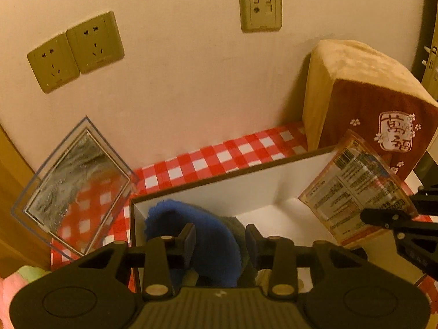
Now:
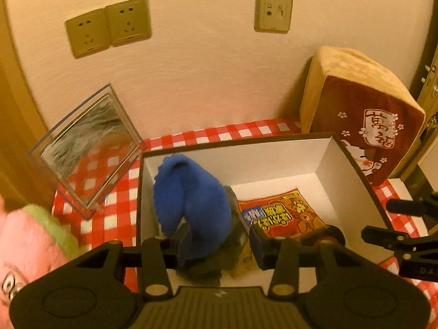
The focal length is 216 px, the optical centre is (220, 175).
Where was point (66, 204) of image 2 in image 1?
[63, 251]
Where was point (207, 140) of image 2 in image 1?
[205, 162]
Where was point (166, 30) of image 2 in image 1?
[140, 46]
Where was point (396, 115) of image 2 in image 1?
[413, 115]
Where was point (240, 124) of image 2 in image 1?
[239, 139]
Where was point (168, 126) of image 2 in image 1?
[160, 152]
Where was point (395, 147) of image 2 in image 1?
[412, 149]
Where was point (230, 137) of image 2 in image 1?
[230, 156]
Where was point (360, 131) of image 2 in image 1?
[375, 137]
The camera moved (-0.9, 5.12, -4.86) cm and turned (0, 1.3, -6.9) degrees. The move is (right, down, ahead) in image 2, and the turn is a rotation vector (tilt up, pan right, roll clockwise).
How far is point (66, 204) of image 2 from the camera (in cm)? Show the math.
In image 1: (63, 251)
Lens distortion: too large to triangulate
Depth ≈ 37.8 cm
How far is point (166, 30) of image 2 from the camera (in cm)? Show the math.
In image 1: (140, 46)
Lens distortion: too large to triangulate
Depth ≈ 34.3 cm
